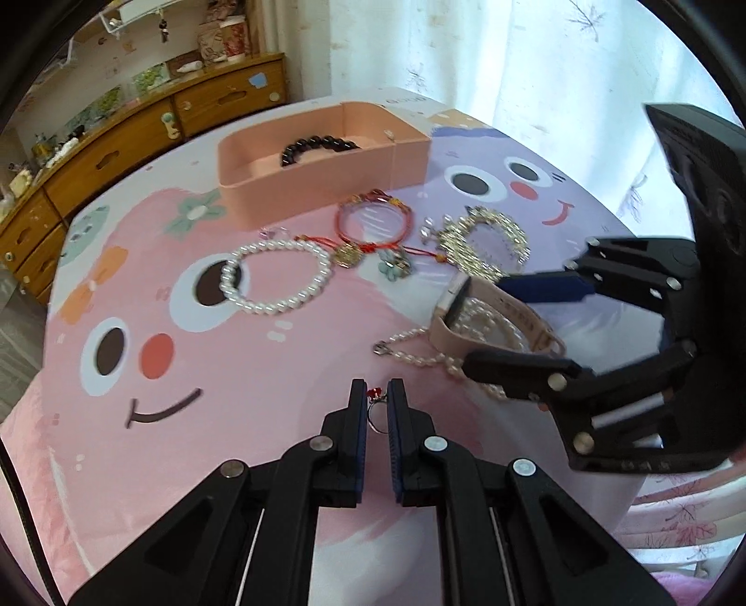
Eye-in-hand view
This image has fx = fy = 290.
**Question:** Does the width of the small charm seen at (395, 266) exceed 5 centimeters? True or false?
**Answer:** false

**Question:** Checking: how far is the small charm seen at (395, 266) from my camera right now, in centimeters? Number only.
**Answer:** 18.7

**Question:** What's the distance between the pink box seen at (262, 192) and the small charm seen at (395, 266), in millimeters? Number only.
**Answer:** 113

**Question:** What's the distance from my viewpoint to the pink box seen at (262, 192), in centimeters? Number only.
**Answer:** 18.9

